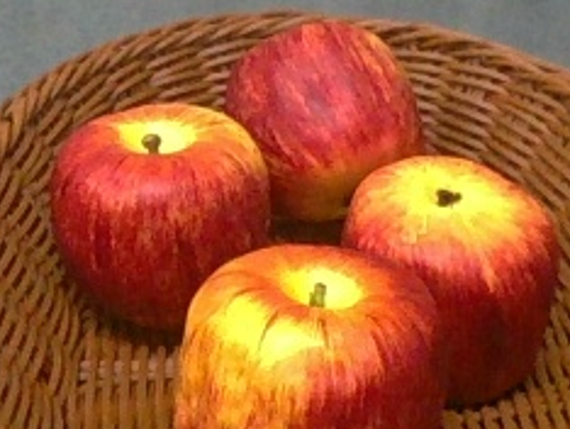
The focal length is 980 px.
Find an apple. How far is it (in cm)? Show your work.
Pixel: (310, 383)
Edge pixels: (176, 376), (443, 400)
Size in pixels = sqrt((443 - 176)^2 + (400 - 376)^2) = 268 px
Real size ≈ 6.7 cm
Depth = focal length * real size / size in pixels = 980 * 6.7 / 268 = 24.5 cm
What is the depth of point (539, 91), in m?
0.380
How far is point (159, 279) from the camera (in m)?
0.297
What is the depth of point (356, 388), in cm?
22.8
